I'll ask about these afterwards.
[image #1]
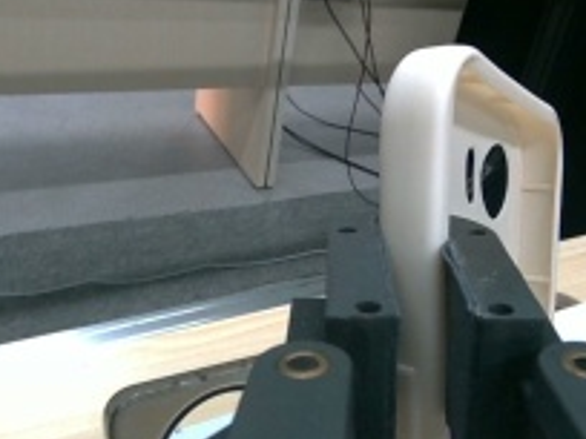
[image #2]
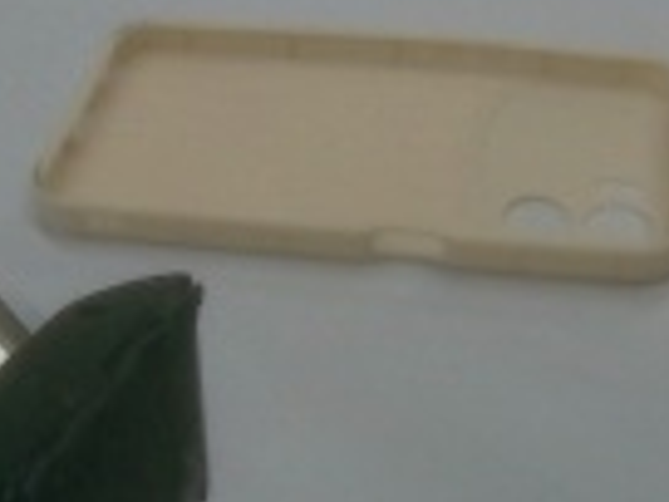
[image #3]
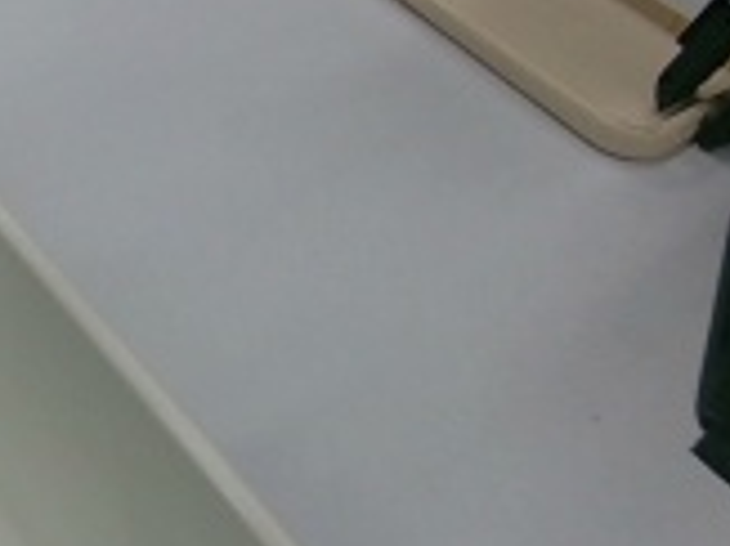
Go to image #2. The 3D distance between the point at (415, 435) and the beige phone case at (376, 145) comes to 0.1 m.
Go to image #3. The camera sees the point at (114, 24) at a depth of 0.3 m.
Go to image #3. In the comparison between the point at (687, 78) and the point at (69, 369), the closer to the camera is the point at (69, 369).
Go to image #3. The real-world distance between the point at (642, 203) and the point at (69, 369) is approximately 0.2 m.
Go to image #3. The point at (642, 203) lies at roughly 0.3 m from the camera.
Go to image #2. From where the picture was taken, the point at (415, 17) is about 0.3 m away.
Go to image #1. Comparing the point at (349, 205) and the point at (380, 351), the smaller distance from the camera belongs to the point at (380, 351).
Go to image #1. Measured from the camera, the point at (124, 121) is 2.2 m away.
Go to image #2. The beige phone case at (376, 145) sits 0.3 m from the camera.
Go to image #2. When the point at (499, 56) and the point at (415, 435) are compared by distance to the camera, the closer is the point at (415, 435).
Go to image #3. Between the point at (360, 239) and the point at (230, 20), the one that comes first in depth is the point at (360, 239).
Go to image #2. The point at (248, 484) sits 0.2 m from the camera.
